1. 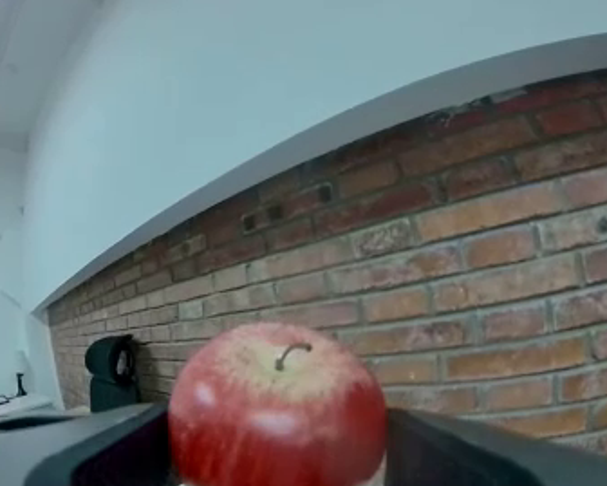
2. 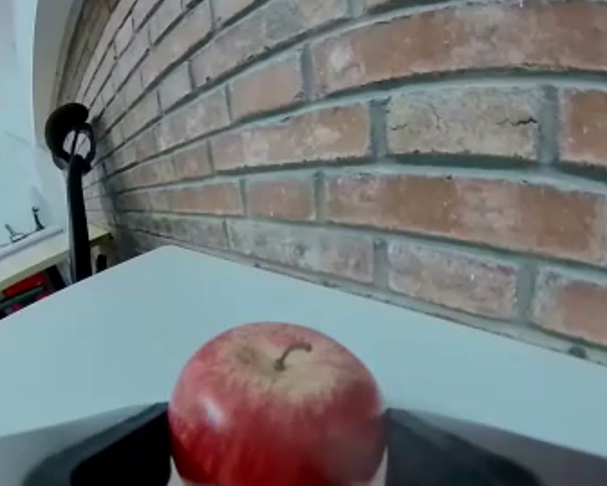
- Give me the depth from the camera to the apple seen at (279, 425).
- 5.8 cm
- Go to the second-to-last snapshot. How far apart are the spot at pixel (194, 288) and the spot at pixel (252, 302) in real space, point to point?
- 21.1 cm
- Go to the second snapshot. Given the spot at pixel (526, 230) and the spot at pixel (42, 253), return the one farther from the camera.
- the spot at pixel (42, 253)
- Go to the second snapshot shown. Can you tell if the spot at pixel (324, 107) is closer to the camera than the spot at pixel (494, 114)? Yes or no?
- no
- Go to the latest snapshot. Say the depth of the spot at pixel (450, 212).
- 20.0 cm
